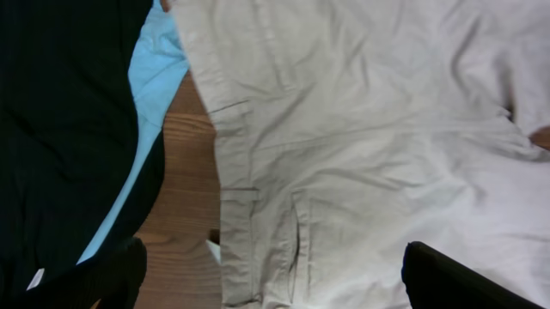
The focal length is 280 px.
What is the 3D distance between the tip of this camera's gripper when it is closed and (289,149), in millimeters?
261

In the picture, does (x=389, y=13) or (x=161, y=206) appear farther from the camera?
(x=161, y=206)

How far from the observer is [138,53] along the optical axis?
33.1cm

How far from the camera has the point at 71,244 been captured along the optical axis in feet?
1.159

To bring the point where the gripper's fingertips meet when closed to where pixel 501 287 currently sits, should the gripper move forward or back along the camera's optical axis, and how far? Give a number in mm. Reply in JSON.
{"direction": "back", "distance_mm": 33}

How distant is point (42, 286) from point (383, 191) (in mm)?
350

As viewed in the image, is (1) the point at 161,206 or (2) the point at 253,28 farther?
(1) the point at 161,206

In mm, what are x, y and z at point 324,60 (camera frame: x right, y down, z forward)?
(58, -115, 339)

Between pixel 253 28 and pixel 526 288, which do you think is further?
pixel 526 288

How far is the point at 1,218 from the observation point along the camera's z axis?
0.344 m

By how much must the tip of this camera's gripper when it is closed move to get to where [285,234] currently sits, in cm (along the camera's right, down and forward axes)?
(1.2, 7.1, 27.1)

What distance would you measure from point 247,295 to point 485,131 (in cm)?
37.1

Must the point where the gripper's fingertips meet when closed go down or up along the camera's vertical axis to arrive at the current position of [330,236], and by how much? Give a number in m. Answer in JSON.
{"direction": "down", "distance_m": 0.072}

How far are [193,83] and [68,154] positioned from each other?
0.572ft

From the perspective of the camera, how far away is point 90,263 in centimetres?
7.2

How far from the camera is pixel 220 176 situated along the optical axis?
14.17 inches

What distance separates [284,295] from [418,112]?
0.292 m

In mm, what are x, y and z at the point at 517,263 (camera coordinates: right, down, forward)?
(316, 143, 362)

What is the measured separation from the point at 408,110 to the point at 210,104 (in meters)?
0.245

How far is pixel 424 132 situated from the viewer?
0.345 m

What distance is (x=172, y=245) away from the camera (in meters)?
0.374

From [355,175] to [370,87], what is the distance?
110mm

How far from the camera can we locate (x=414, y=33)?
33.1 cm

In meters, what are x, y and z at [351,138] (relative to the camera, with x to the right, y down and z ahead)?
(0.094, -0.021, 0.349)

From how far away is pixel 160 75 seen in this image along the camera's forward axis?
1.102 ft
